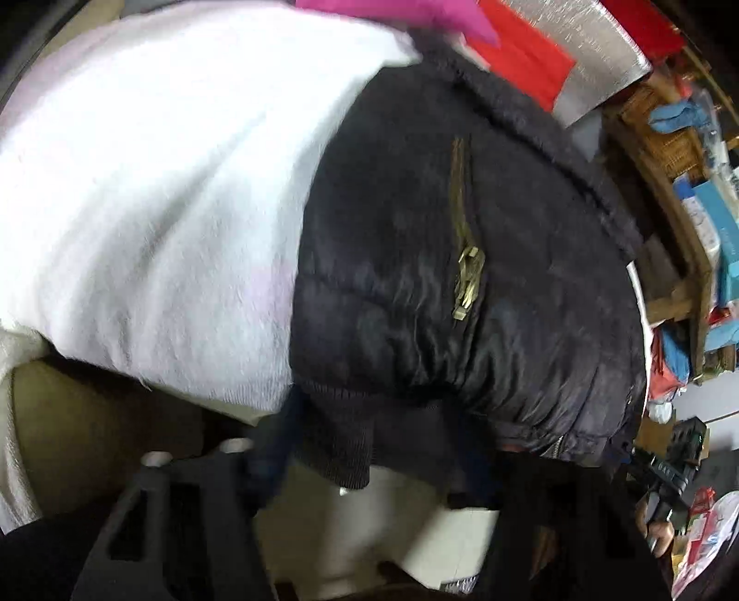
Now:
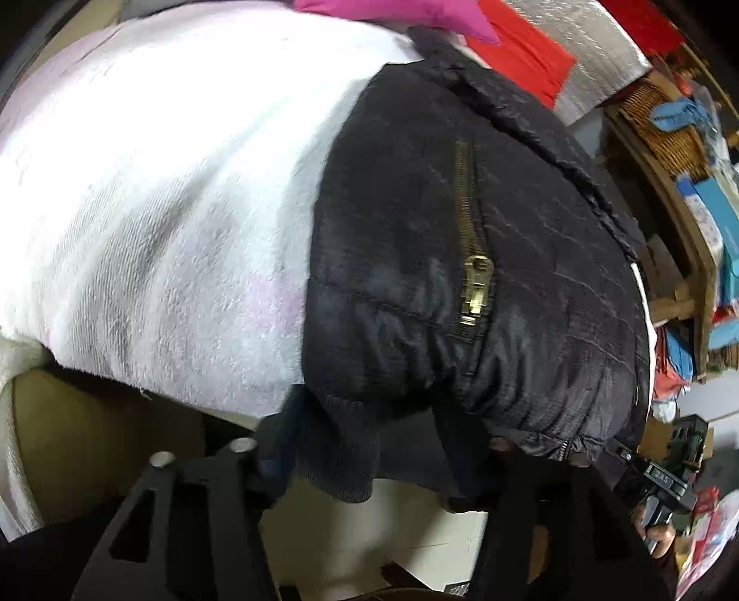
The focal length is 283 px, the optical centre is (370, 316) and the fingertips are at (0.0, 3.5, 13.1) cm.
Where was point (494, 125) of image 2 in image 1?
[492, 125]
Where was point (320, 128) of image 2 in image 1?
[318, 126]
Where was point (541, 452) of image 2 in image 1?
[535, 447]
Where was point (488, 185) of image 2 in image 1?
[483, 183]
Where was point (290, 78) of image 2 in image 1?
[290, 77]
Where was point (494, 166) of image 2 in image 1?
[491, 164]
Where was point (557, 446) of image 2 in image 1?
[551, 441]
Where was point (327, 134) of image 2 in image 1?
[325, 132]
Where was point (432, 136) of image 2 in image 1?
[428, 134]
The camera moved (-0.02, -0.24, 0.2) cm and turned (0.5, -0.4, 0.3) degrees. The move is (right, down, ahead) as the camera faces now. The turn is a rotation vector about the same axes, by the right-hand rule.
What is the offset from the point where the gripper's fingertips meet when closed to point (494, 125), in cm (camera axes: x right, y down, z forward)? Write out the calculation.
Same point in image 1: (492, 125)
Lens distortion: too large to triangulate
Estimated depth ≈ 20.5 cm
Right of the camera ≈ 11.9 cm
Down from the camera ≈ -18.2 cm
From the fingertips = (right, down, depth) − fingertips = (11.9, -18.2, 20.5) − (0.0, 3.5, 13.1) = (11.9, -21.7, 7.4) cm
Would closing now pinch that exact spot? no
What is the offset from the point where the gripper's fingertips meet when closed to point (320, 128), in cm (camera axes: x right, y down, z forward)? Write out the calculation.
Same point in image 1: (318, 126)
Lens distortion: too large to triangulate
Estimated depth ≈ 14.3 cm
Right of the camera ≈ -3.0 cm
Down from the camera ≈ -11.4 cm
From the fingertips = (right, down, depth) − fingertips = (-3.0, -11.4, 14.3) − (0.0, 3.5, 13.1) = (-3.0, -14.9, 1.2) cm
Would closing now pinch that exact spot? no
